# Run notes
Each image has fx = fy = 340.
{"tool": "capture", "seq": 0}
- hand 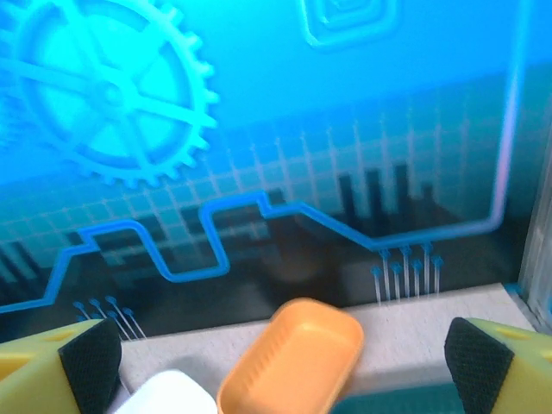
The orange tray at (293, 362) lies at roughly 0.592 m from the camera.
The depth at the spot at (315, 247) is 0.590 m.
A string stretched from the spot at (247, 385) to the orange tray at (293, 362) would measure 0.090 m.
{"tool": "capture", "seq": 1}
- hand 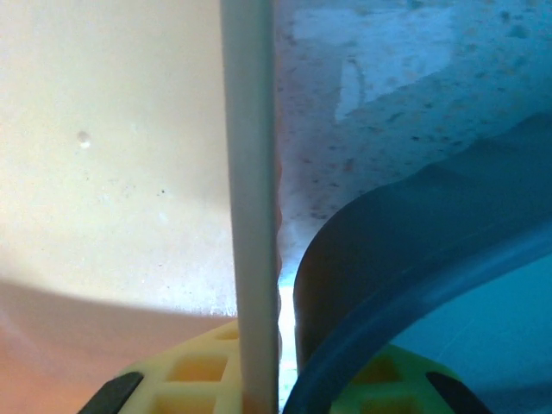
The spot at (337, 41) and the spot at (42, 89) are 0.110 m apart.
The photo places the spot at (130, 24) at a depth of 0.117 m.
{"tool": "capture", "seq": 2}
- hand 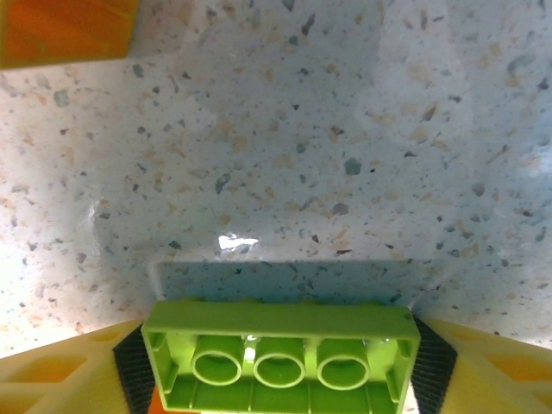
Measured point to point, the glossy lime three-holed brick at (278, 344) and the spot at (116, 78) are 0.069 m apart.
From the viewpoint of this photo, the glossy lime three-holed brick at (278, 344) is 0.082 m away.
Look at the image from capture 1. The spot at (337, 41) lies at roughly 0.115 m from the camera.
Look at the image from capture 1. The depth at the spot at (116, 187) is 0.139 m.
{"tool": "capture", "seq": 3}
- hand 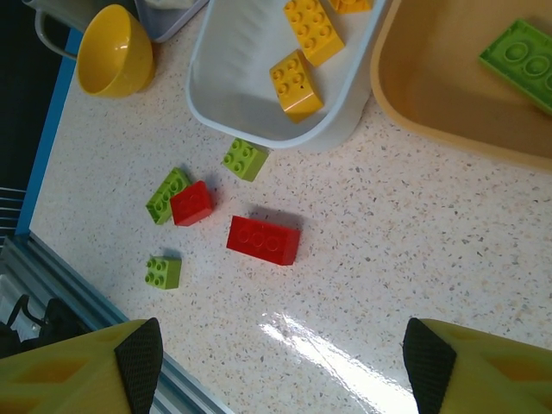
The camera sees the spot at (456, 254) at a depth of 0.238 m.
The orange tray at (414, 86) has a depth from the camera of 0.258 m.
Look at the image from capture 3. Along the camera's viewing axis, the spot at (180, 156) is 0.395 m out.
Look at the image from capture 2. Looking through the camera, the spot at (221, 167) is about 0.073 m away.
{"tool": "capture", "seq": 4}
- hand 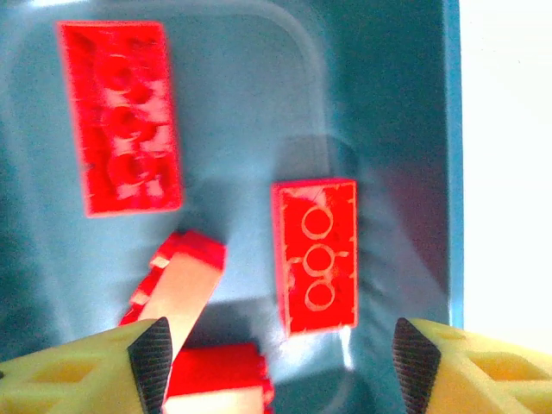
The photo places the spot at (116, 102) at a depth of 0.115 m.
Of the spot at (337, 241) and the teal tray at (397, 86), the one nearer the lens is the teal tray at (397, 86).
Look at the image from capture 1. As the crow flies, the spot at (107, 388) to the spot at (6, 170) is 0.123 m.
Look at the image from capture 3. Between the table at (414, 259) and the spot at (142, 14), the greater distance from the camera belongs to the spot at (142, 14).
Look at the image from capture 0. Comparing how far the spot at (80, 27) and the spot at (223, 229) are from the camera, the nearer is the spot at (80, 27).
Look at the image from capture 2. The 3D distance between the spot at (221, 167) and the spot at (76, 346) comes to 0.050 m.
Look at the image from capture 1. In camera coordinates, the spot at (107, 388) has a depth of 0.058 m.
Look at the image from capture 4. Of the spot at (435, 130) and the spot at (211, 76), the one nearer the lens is the spot at (435, 130).
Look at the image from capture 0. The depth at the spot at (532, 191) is 0.524 m.
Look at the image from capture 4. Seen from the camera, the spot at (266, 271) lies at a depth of 0.158 m.
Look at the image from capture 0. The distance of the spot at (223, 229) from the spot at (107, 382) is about 0.488 m.
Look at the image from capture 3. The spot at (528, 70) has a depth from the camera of 0.215 m.
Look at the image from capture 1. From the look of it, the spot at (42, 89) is 0.126 m from the camera.
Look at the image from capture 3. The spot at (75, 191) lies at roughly 0.510 m from the camera.
